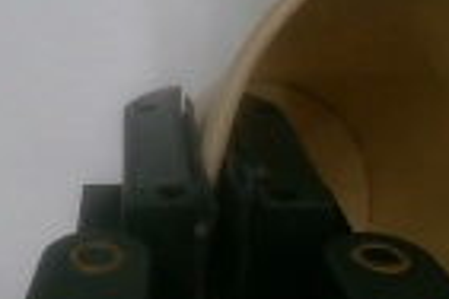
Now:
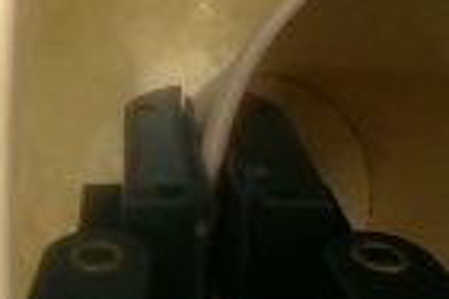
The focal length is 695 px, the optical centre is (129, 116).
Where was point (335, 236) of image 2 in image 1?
on the gripper
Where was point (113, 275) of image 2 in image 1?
on the gripper
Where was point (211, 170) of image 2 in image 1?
on the gripper
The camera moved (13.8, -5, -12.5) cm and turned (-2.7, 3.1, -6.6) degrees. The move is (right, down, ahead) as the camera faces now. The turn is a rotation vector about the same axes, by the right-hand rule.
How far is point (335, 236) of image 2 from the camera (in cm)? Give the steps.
Match in image 1: it moves with the camera, so can't triangulate
Depth ≈ 7.6 cm
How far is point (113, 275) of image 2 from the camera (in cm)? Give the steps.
Match in image 1: it moves with the camera, so can't triangulate
Depth ≈ 7.0 cm
